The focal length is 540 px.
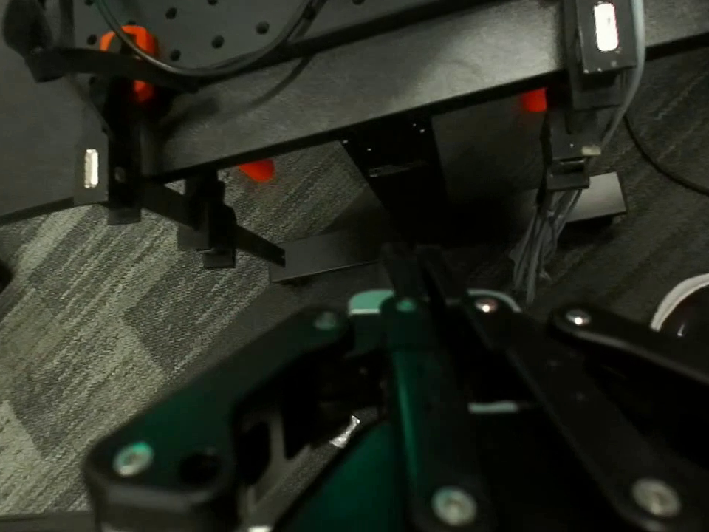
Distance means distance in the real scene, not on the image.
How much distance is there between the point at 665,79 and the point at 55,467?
152.9cm

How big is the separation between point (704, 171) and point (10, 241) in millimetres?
1613

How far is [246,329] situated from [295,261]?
0.224m

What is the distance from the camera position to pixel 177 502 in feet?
0.239

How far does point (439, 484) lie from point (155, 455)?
0.136 ft

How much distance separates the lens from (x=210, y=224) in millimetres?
414

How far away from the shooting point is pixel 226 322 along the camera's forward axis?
1.207 m

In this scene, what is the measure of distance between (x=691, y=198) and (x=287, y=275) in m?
0.741

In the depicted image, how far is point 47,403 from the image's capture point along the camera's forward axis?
1287 mm

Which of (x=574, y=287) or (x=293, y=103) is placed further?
(x=574, y=287)

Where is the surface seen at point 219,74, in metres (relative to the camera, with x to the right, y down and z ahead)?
(-0.080, -0.114, 0.320)

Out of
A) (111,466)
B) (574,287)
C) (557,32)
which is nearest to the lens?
(111,466)

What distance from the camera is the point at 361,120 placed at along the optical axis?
1.021 feet

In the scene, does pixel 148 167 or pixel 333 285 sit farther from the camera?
pixel 333 285

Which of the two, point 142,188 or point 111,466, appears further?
point 142,188

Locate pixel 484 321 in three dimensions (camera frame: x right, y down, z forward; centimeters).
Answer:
(2.7, 1.2, 11.5)

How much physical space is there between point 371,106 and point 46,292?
1.331 m

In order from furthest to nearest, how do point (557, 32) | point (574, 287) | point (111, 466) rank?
1. point (574, 287)
2. point (557, 32)
3. point (111, 466)

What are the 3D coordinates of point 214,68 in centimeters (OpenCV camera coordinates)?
(-8.4, -11.8, 32.1)

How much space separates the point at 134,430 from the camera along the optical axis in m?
0.084

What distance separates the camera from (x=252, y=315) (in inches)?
46.96

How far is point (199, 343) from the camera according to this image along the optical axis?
1.217m

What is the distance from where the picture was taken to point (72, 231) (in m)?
1.385
